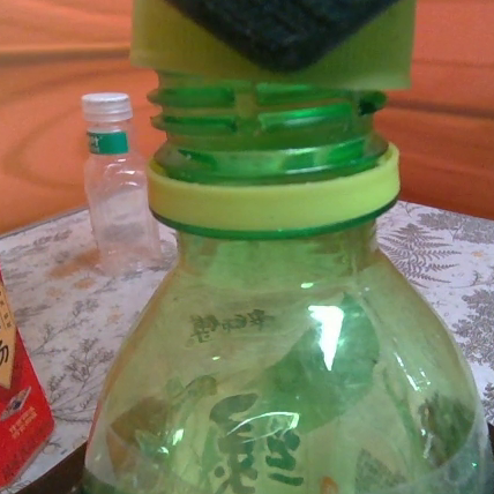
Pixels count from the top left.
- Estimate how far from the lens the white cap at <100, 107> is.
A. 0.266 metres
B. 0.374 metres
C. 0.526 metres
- B
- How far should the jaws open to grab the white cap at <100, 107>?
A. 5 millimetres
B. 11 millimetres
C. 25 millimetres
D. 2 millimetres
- C
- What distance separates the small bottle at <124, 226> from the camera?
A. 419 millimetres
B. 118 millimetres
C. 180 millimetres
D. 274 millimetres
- A
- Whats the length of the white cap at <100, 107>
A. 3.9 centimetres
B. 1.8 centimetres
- A
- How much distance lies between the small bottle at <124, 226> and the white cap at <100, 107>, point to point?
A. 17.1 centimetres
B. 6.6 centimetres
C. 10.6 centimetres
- C
